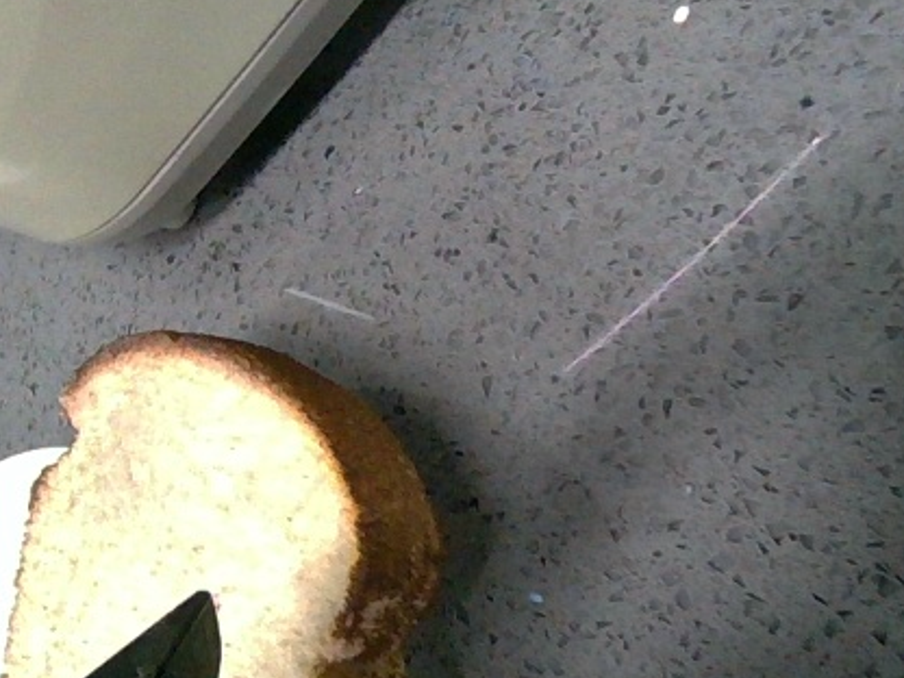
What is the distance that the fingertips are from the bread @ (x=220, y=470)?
Around 2.7 inches, I'd say.
